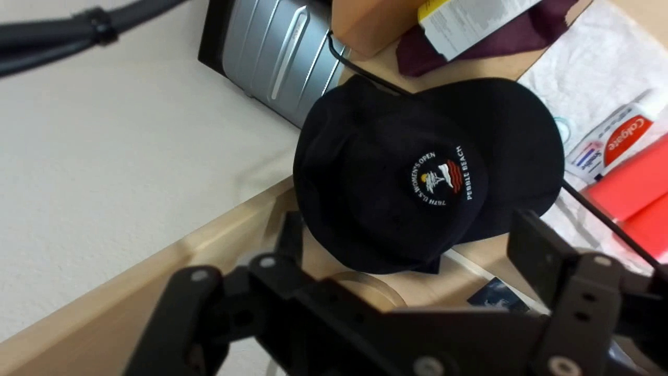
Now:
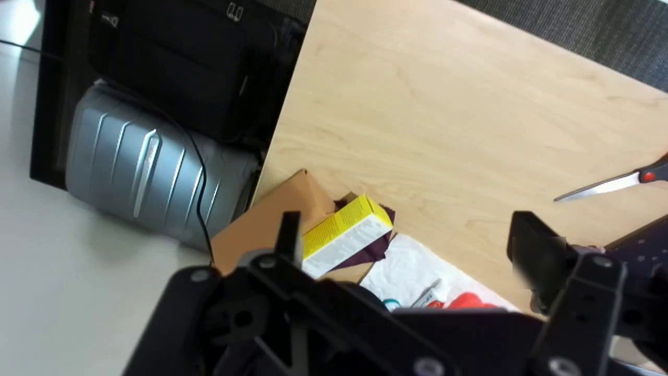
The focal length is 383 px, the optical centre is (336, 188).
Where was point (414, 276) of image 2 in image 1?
[606, 82]
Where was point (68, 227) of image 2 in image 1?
[217, 98]
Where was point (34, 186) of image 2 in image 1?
[199, 69]
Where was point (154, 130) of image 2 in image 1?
[304, 6]
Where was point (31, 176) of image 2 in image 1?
[198, 58]
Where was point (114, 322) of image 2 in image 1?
[234, 173]
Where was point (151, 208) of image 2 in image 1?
[287, 91]
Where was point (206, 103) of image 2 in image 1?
out of view
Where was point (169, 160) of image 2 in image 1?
[313, 39]
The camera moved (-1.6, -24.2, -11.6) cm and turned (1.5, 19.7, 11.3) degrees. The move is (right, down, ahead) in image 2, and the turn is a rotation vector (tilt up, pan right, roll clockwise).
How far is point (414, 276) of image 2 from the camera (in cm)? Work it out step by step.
In image 1: (606, 82)
Lens distortion: small
With the camera's turn undone = (606, 82) rotated by (-1.5, -19.7, -11.3) degrees = (422, 76)
Disparity in y = 76 - 276 = -200 px
Pixels from centre = 76 - 188 = -112 px
Depth = (focal length * move down - pixels from centre * move ahead) / disparity = (383 * (-24.2) - (-112) * (-11.6)) / (-200) = (-9268.6 - 1299.2) / (-200) = -10567.8 / (-200) = 52.8 cm
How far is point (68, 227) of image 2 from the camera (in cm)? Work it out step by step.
In image 1: (217, 98)
Lens distortion: small
With the camera's turn undone = (217, 98) rotated by (-1.5, -19.7, -11.3) degrees = (31, 136)
Disparity in y = 136 - 227 = -91 px
Pixels from centre = 136 - 188 = -52 px
Depth = (focal length * move down - pixels from centre * move ahead) / disparity = (383 * (-24.2) - (-52) * (-11.6)) / (-91) = (-9268.6 - 603.2) / (-91) = -9871.8 / (-91) = 108.5 cm
